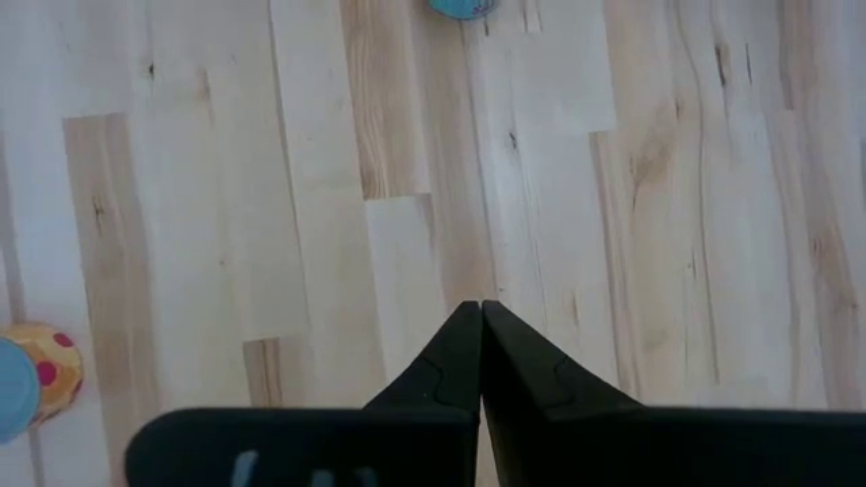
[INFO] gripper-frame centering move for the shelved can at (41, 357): 244 mm left / 95 mm down
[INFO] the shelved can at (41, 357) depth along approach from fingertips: 116 mm
